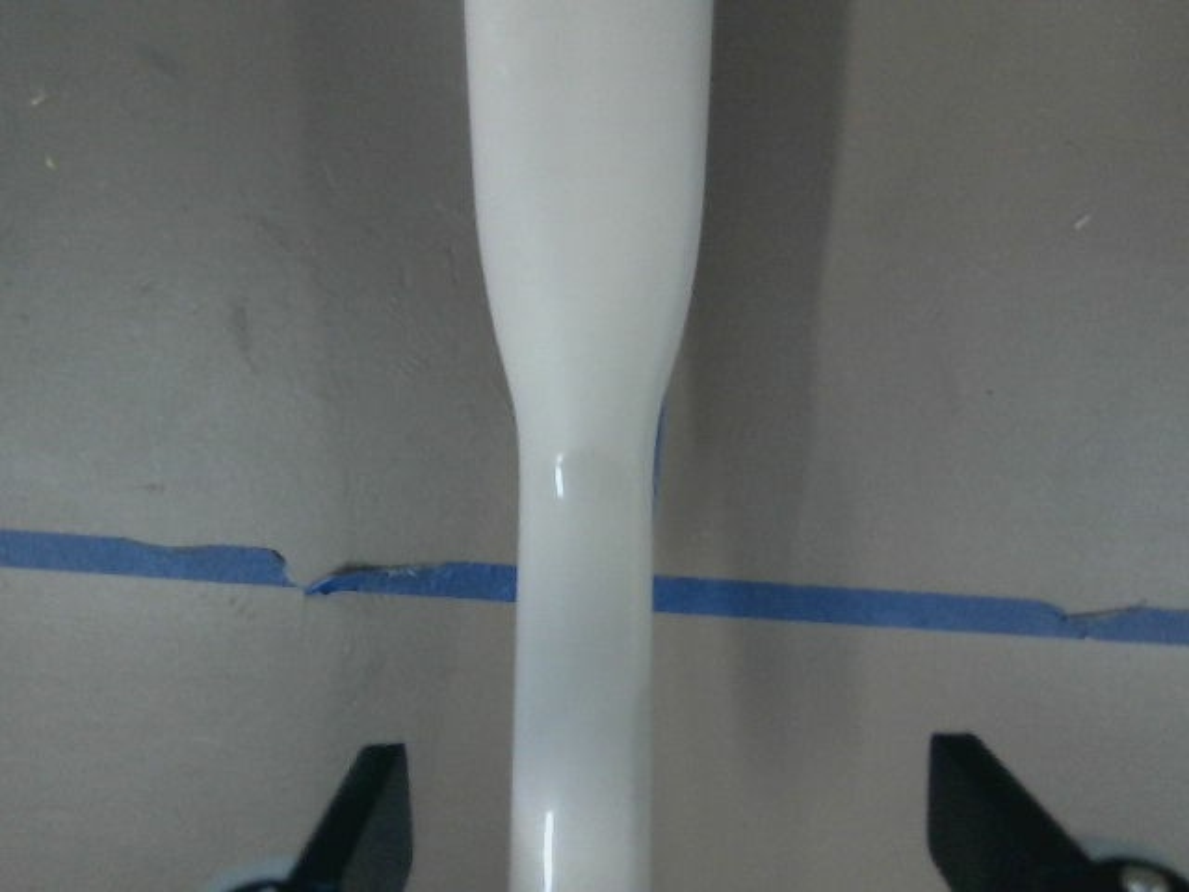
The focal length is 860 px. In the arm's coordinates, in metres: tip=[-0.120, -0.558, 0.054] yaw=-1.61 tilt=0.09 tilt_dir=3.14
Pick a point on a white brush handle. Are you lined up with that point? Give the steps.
White brush handle: pixel (587, 88)
Spot straight below the gripper: (662, 759)
Error right in the image ≈ -0.011 m
Error up in the image ≈ 0.117 m
Image right, in the arm's axes = (cos(yaw), sin(yaw)) = (cos(-1.61), sin(-1.61)) = (-0.039, -0.999)
Image up, in the arm's axes = (-sin(yaw), cos(yaw)) = (0.999, -0.039)
Move = error right * image right + error up * image up = -0.011 * (-0.039, -0.999) + 0.117 * (0.999, -0.039) = (0.117, 0.006) m
New position = tip + move = (-0.120, -0.558) + (0.117, 0.006) = (-0.003, -0.552) m
Length of the move = sqrt(0.117^2 + 0.006^2) = 0.117 m
Lined up (within 0.02 m)? 0.117 >= 0.02, so no
